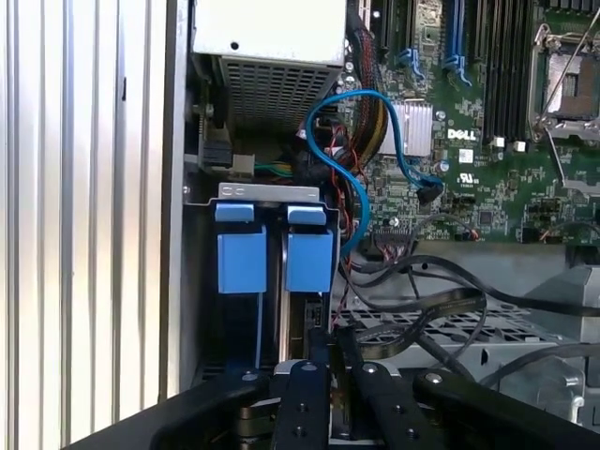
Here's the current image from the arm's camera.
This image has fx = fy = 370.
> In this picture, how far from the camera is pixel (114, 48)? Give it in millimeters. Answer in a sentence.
Pixel (114, 48) appears at a camera distance of 292 millimeters.
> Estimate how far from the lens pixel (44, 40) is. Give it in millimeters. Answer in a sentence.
Relative to the camera, pixel (44, 40) sits at a depth of 283 millimeters.
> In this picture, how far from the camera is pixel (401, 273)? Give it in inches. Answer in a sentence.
The z-distance from the camera to pixel (401, 273) is 12.3 inches.
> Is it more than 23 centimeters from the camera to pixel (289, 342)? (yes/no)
no
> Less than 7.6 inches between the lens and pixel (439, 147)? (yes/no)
no
